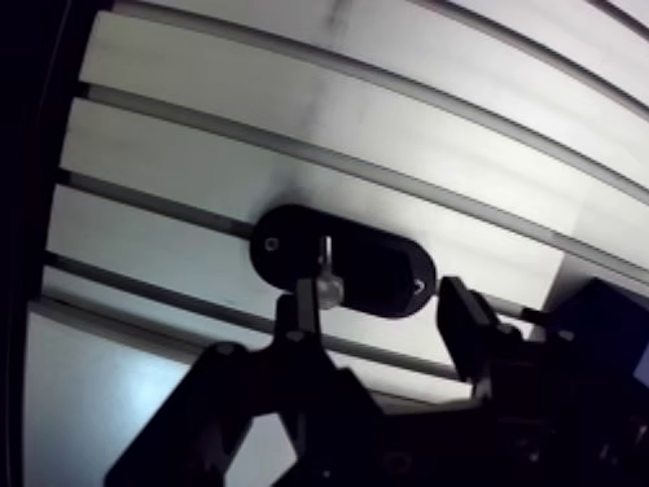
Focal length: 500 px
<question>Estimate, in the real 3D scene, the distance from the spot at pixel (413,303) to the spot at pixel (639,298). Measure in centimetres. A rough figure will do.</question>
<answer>15 centimetres</answer>
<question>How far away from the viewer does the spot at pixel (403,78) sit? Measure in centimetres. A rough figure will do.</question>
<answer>25 centimetres</answer>
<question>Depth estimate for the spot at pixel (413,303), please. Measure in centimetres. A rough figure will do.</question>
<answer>27 centimetres</answer>
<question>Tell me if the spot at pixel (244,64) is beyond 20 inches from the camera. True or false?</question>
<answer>false</answer>
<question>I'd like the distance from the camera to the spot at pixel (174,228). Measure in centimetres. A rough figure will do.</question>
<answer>26 centimetres</answer>
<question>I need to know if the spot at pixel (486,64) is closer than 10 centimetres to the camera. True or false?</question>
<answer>false</answer>
